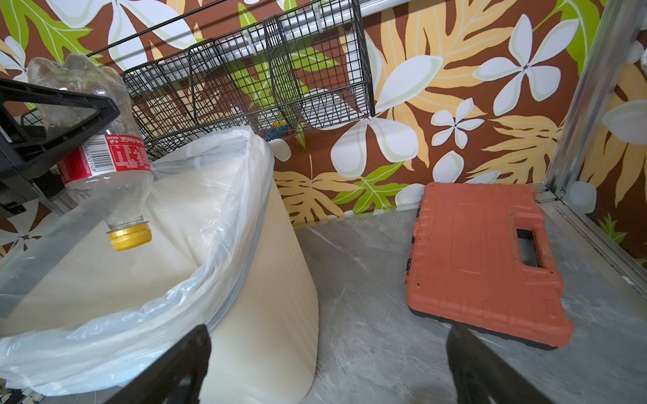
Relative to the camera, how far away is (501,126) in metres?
0.46

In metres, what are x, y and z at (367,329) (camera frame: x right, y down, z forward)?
(0.072, 0.195, 0.383)

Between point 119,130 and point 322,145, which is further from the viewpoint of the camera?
point 322,145

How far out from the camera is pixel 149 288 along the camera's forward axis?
0.33m

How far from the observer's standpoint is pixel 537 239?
14.70 inches

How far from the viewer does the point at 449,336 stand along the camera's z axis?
93 mm

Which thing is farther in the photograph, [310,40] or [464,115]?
[464,115]

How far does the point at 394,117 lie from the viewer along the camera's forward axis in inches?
18.21

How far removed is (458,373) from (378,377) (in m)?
0.30

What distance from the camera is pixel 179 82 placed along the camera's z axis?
0.44 m

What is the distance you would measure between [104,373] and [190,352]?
0.14 m

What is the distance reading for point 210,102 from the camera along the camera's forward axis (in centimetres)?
46.7

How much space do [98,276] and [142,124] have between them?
0.34 metres

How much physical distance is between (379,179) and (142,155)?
0.45 metres

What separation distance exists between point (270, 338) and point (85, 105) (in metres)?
0.25

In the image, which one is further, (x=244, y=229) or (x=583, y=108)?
(x=583, y=108)

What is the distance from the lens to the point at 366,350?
36.2 cm

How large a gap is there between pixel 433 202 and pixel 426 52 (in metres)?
0.25

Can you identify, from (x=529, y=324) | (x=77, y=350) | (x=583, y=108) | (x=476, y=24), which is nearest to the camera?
(x=77, y=350)

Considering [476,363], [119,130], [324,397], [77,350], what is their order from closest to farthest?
[476,363] < [77,350] < [119,130] < [324,397]

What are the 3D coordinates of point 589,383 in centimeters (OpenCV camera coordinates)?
(31.3, 20.0, 27.2)

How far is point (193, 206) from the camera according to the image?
36.7 centimetres

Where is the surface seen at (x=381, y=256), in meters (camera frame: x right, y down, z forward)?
(0.120, 0.104, 0.480)
